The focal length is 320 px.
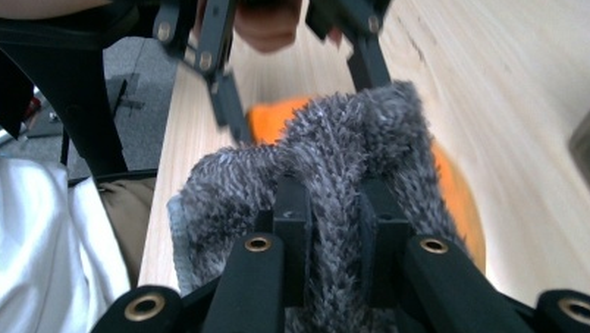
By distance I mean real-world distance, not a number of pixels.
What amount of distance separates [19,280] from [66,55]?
0.24 meters

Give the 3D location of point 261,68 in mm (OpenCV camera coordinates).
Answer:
(-35, -104, 340)

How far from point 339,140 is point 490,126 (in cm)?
25.4

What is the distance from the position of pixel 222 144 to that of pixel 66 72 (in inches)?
9.09

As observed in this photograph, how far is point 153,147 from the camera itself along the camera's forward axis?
3.810 ft

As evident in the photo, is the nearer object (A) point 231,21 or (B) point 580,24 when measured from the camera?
(A) point 231,21

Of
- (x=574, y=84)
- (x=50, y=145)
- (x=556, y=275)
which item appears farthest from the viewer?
(x=50, y=145)

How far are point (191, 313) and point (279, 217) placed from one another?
26 mm

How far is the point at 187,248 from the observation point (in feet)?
0.27

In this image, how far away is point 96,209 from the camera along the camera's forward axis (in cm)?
31.1

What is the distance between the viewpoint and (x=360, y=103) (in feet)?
0.29

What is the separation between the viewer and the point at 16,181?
0.954 ft

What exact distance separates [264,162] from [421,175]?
43 mm

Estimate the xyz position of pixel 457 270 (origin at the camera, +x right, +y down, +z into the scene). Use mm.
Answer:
(31, 20, 61)

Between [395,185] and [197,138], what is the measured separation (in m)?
0.23

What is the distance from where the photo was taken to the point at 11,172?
29.6 cm

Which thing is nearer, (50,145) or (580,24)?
(580,24)

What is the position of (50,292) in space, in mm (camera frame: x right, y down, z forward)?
(-188, 97, 243)

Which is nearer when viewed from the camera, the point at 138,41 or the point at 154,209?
the point at 154,209

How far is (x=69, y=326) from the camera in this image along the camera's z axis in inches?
9.64

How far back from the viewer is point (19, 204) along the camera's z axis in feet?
0.90

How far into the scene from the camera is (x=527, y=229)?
0.724 ft

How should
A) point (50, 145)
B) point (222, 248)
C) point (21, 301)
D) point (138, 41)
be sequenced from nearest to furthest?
1. point (222, 248)
2. point (21, 301)
3. point (50, 145)
4. point (138, 41)
